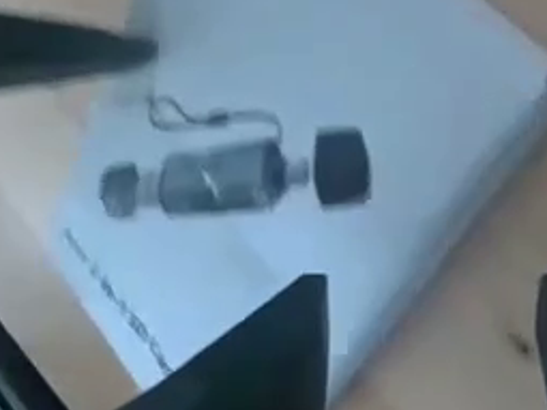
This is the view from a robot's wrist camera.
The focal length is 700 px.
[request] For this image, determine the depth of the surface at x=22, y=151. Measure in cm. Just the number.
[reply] 22.5
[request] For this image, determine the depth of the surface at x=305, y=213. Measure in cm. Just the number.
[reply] 13.1
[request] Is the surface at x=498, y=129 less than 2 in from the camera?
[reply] No.
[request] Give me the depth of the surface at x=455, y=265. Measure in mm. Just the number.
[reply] 124
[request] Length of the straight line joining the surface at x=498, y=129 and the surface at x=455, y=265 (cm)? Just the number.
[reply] 3.0
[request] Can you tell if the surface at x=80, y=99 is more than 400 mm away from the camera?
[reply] No.
